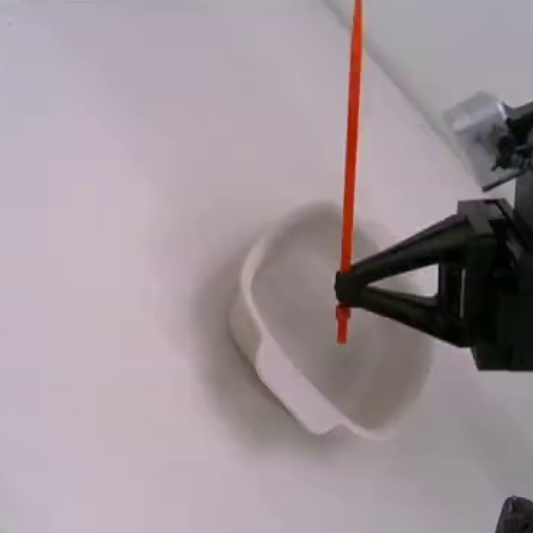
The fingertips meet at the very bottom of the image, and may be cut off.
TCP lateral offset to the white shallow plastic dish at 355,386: right: 9.4 cm
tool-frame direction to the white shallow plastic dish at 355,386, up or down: down
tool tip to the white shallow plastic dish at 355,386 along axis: 27.0 cm
